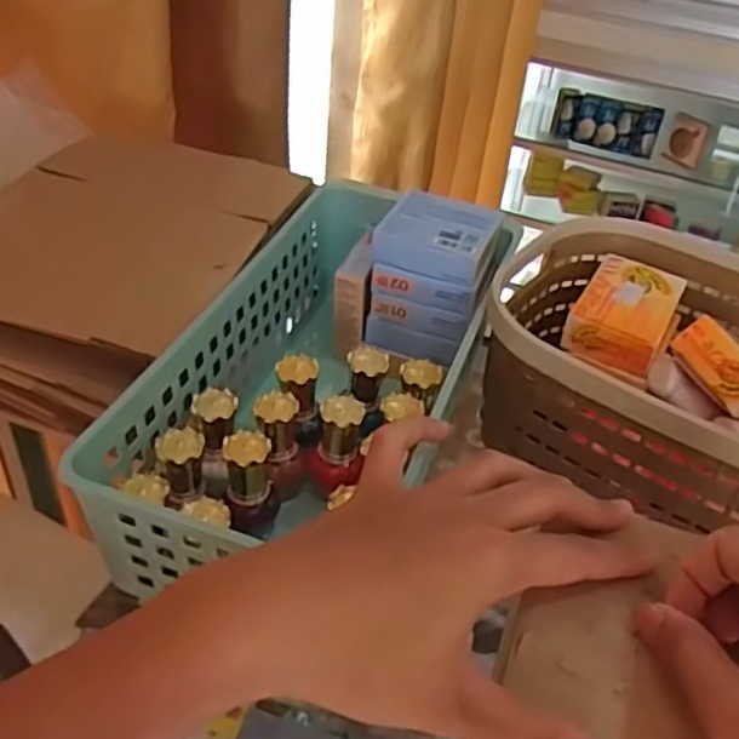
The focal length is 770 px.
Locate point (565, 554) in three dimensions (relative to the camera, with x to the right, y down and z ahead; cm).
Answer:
(6.8, 6.4, 26.9)

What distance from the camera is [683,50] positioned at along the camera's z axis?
1.55 meters

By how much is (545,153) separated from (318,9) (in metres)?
0.82

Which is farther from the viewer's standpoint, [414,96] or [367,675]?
[414,96]

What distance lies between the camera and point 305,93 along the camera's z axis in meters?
1.25

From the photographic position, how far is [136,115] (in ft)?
2.09

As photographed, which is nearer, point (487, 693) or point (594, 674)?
point (487, 693)

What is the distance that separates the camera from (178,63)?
632mm

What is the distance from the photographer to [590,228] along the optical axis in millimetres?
464

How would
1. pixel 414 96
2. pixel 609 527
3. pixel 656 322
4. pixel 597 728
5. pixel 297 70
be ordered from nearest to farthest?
1. pixel 597 728
2. pixel 609 527
3. pixel 656 322
4. pixel 414 96
5. pixel 297 70

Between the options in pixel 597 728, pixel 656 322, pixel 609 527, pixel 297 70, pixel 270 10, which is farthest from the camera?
pixel 297 70

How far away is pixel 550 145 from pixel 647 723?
68.72 inches

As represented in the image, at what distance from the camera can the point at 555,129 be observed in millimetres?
1721

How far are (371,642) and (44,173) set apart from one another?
38.3 centimetres

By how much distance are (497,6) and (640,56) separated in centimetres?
57.6

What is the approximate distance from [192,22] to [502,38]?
2.502 ft

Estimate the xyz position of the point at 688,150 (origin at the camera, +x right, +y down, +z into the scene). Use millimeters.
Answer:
(674, -461, 1634)

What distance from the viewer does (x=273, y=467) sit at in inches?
15.46

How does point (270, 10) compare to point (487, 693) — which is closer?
point (487, 693)

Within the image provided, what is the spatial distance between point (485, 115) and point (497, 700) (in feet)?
4.02

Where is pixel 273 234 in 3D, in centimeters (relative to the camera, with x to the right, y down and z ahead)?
(-5.7, -8.0, 45.6)

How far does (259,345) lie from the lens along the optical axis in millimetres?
461

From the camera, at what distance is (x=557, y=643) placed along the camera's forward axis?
272 mm
